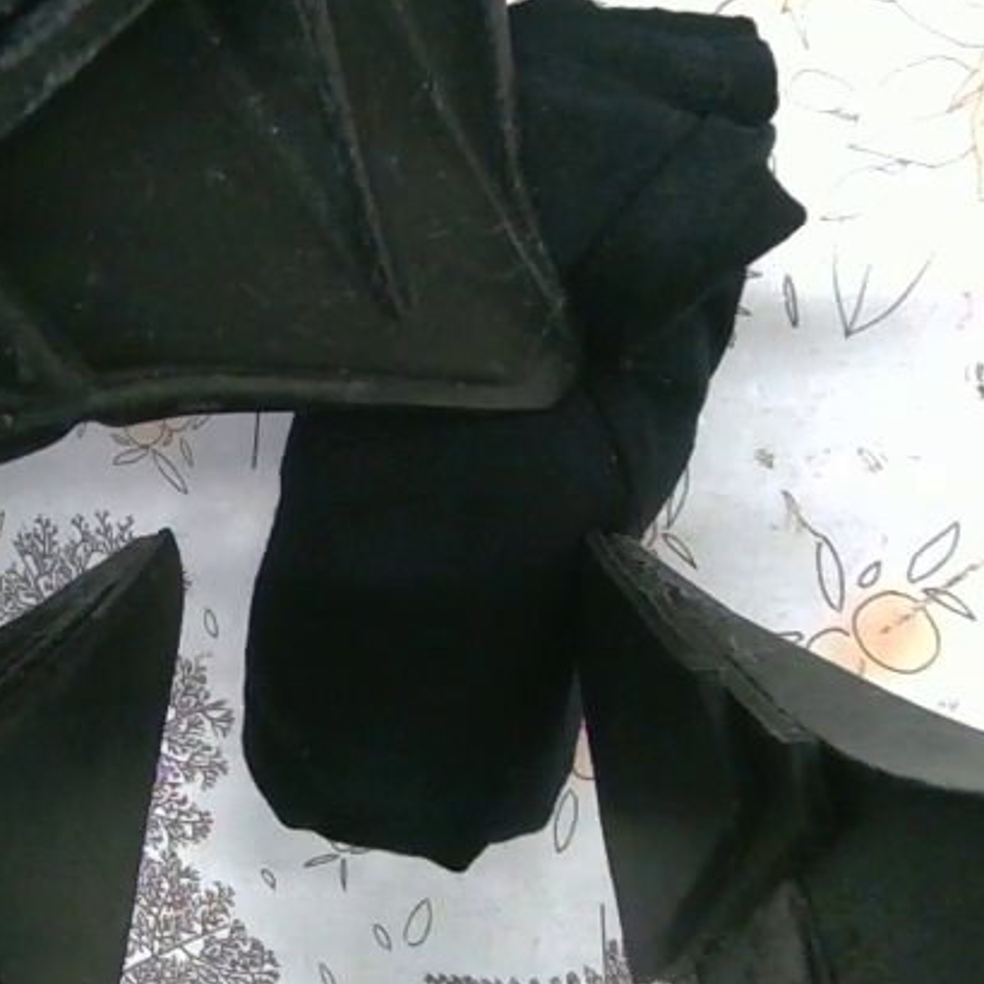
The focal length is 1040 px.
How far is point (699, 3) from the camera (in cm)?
15.7
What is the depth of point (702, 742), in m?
0.088
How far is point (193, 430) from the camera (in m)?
0.196
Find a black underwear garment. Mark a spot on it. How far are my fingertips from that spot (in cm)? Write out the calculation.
Where the fingertips would meet: at (378, 559), depth ≈ 14.9 cm
Black underwear garment: at (445, 620), depth ≈ 13.4 cm
Ahead = object depth − fingertip depth = 13.4 − 14.9 = -1.5 cm
Right of the fingertips ≈ 0.9 cm
Down from the fingertips ≈ 0.6 cm
Distance = √(ahead² + right² + down²) = √((-1.5)² + 0.9² + 0.6²) = 1.8 cm
